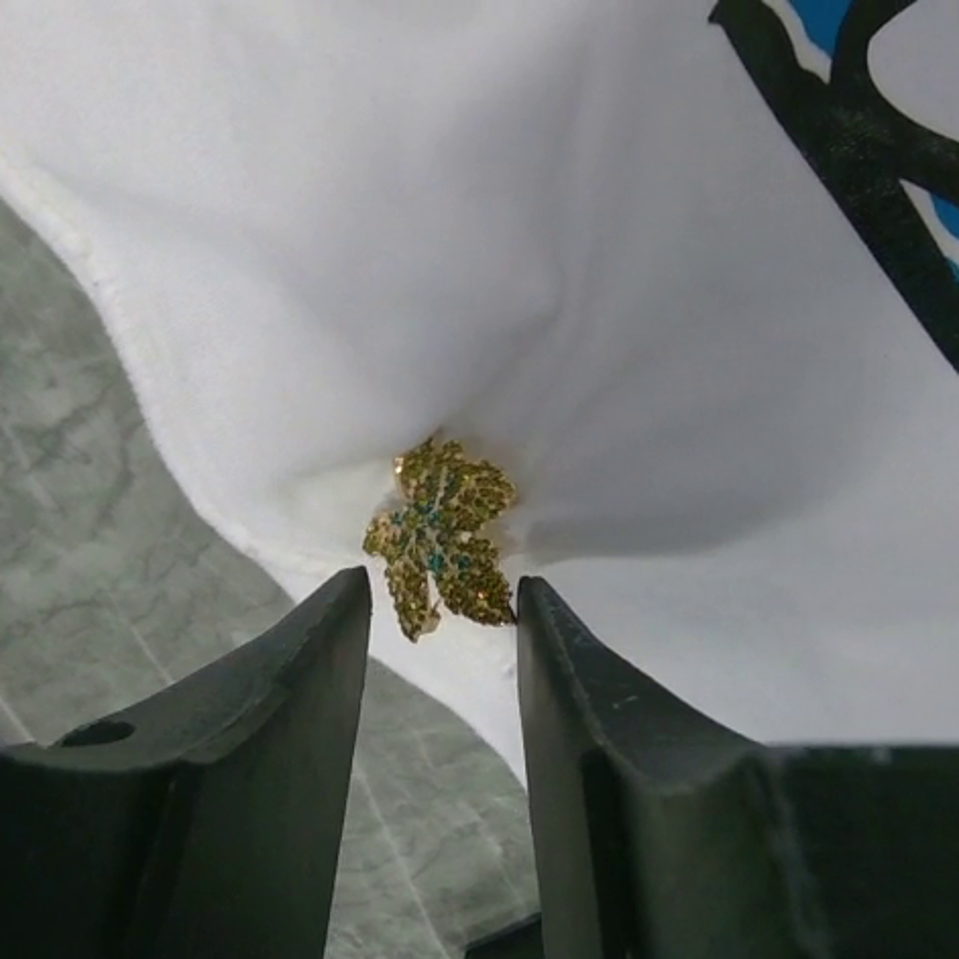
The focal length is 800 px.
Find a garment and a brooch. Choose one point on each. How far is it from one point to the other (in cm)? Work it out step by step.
Garment: pixel (681, 408), depth ≈ 14.5 cm
Brooch: pixel (438, 534), depth ≈ 15.6 cm
Difference in the image plane ≈ 5.0 cm
Depth difference = 15.6 - 14.5 = 1.1 cm
Distance = sqrt(difference in the image plane^2 + depth difference^2) = sqrt(5.0^2 + 1.1^2) = 5.1 cm
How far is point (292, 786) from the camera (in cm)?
9.0
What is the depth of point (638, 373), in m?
0.143
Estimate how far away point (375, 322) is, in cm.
14.8
